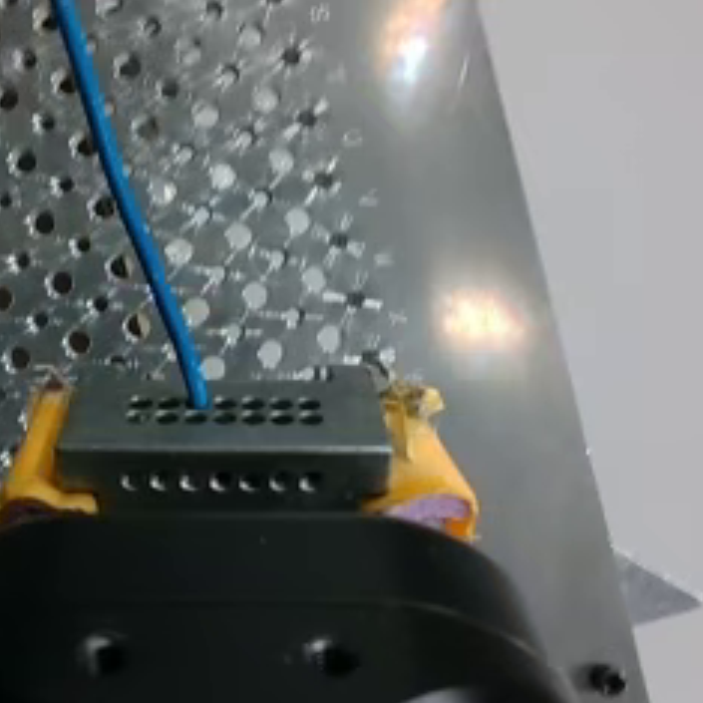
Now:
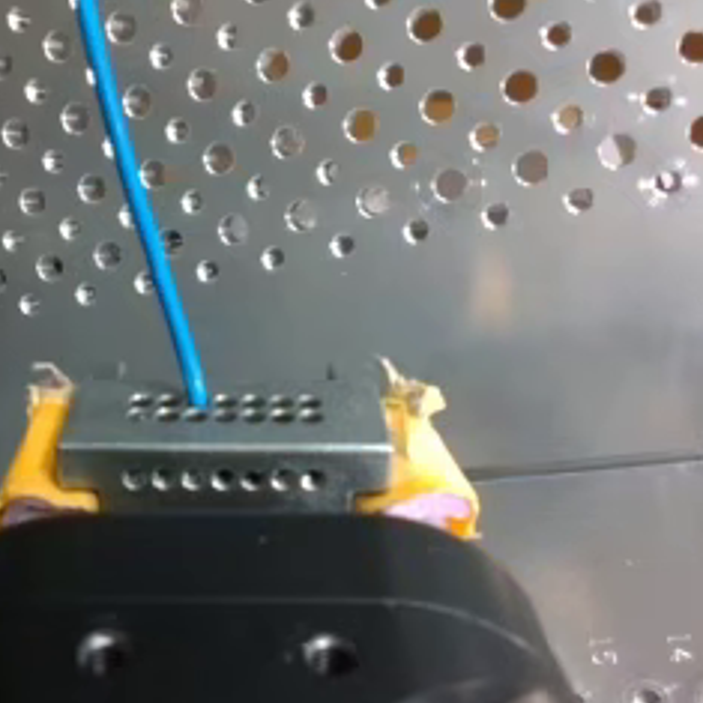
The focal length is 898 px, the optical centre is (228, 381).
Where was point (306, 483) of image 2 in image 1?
moved
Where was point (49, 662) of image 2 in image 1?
on the gripper
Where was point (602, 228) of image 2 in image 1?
out of view
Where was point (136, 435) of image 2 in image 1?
moved
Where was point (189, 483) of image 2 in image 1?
moved
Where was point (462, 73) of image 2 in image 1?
out of view
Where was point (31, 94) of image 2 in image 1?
out of view
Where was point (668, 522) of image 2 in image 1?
out of view
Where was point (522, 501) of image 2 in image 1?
out of view
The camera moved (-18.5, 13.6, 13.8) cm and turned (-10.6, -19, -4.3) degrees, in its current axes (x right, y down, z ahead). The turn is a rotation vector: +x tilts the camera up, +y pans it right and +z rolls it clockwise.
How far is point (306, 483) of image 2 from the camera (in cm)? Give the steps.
In image 1: it moved, so can't triangulate
Depth by eye ~ 11.3 cm
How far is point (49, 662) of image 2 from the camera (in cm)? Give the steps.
In image 1: it moves with the camera, so can't triangulate
Depth by eye ~ 7.3 cm
